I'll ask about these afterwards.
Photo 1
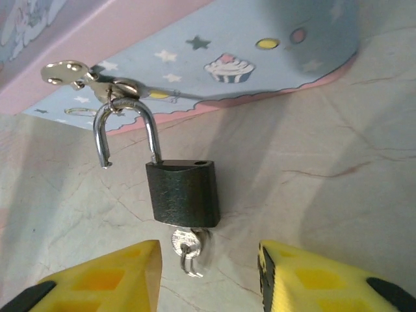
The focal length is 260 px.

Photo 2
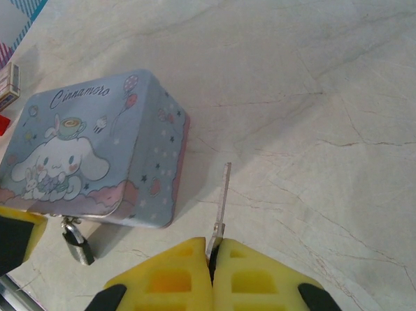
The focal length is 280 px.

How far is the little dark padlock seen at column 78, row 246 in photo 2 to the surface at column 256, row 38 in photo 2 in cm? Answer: 28.1 centimeters
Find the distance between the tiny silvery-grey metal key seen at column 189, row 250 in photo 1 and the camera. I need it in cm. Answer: 12.3 centimeters
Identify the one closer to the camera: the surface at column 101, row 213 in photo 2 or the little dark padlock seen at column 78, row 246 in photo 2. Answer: the surface at column 101, row 213 in photo 2
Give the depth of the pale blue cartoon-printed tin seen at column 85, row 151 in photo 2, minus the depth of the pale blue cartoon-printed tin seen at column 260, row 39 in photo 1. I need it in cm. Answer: 14.8 centimeters
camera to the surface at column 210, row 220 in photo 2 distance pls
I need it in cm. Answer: 23.9 centimeters
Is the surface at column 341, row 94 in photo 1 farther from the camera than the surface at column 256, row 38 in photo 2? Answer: nope
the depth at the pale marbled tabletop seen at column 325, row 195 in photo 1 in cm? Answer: 9.0 centimeters
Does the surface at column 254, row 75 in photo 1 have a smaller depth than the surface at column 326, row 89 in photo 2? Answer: yep
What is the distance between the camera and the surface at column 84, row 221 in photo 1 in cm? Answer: 19.3 centimeters
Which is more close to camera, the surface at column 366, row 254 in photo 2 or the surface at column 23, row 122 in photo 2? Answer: the surface at column 366, row 254 in photo 2
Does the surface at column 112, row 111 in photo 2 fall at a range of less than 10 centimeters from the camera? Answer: nope
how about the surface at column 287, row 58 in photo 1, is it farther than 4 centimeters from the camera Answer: yep
